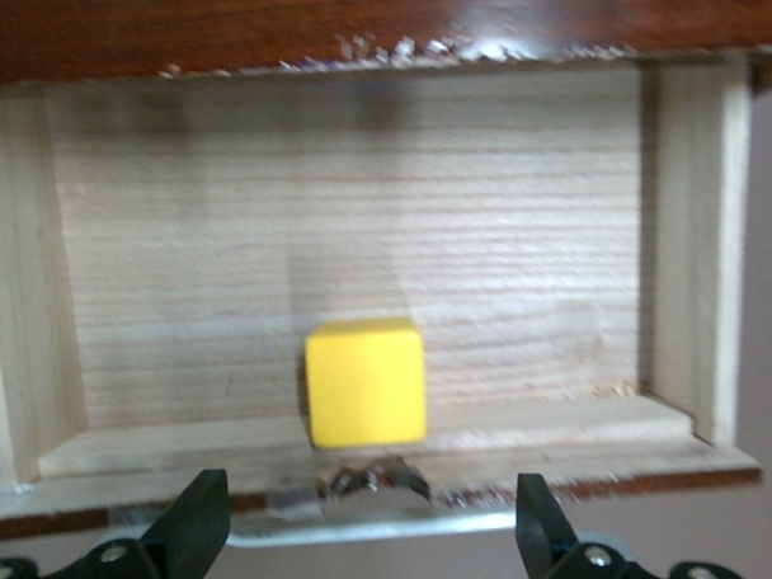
how far is the wooden box @ (x=549, y=215) off the gripper centerline, left or right?
Answer: Right by 3.3 inches
How far does the arm still need to advance before the fingertips are even with the wooden box @ (x=549, y=215)?
Answer: Around 3.9 inches
Tool tip moves 1 inch along its heading. Still short of the yellow block @ (x=365, y=362) afterwards? True or false?
Answer: True
Quick one: lateral offset from the jaws to the yellow block @ (x=365, y=362)?
Answer: Left by 0.3 inches
